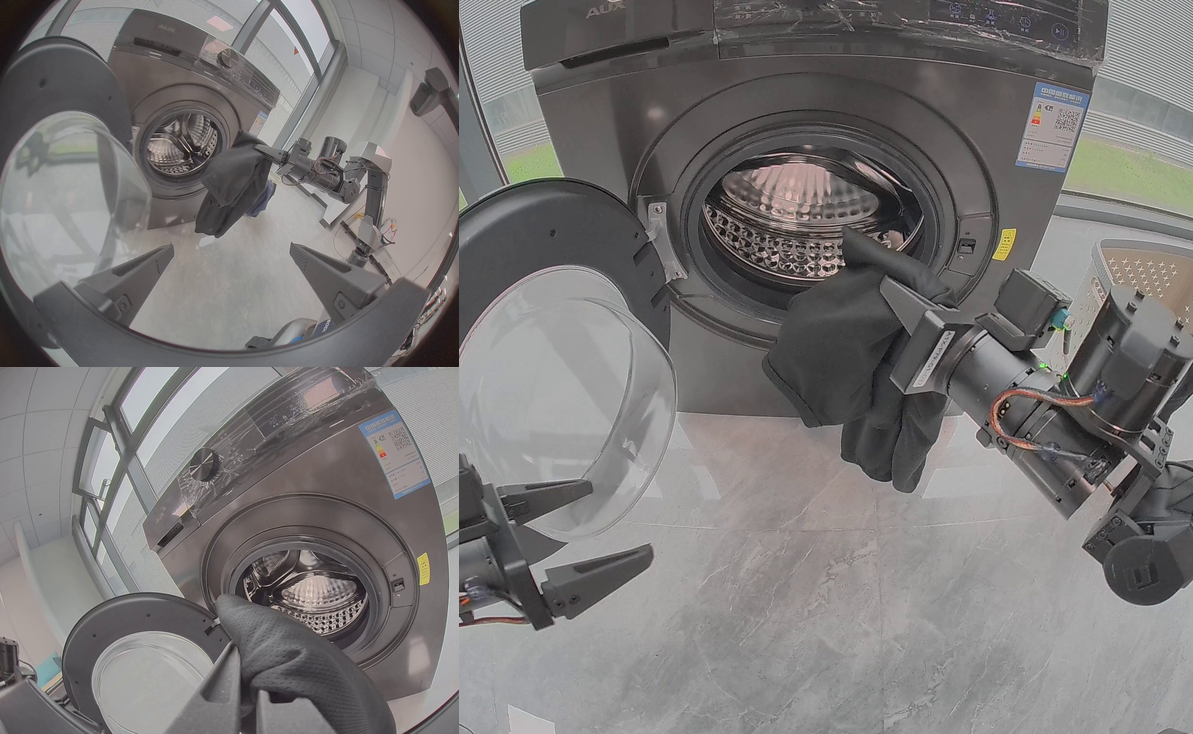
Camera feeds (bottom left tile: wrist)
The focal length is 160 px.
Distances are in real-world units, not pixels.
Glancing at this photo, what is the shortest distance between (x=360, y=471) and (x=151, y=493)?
168.0cm

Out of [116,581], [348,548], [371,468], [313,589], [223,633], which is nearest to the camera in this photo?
[371,468]

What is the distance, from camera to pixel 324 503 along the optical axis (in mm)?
203

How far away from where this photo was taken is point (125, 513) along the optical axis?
1852mm

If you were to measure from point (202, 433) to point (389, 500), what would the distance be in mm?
1304

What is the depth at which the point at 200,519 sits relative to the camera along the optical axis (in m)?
0.322

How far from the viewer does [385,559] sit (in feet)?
0.588

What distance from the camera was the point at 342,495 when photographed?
0.184 m

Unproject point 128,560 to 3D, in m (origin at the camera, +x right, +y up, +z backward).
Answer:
(-1.544, -0.147, -2.253)

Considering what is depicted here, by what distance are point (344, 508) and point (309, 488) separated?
0.060m

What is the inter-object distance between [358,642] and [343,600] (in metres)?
0.294

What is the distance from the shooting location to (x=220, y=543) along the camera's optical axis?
12.91 inches

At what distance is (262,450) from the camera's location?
0.211 metres

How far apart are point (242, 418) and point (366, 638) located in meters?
0.464

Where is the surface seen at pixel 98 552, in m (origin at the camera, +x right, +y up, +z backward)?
(-2.772, -0.014, -2.895)

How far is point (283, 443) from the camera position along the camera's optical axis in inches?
7.66

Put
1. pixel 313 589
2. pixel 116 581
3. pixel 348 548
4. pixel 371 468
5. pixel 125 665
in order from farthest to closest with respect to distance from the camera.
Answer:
pixel 116 581 > pixel 313 589 > pixel 125 665 > pixel 348 548 > pixel 371 468

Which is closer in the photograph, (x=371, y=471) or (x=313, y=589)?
(x=371, y=471)

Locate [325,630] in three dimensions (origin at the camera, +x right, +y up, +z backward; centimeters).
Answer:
(26.7, -22.7, -37.5)

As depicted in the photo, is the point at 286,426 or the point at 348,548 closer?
the point at 286,426

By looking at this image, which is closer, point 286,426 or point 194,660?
point 286,426

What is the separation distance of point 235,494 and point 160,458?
149.6 centimetres

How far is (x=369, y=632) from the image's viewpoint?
8.60 inches
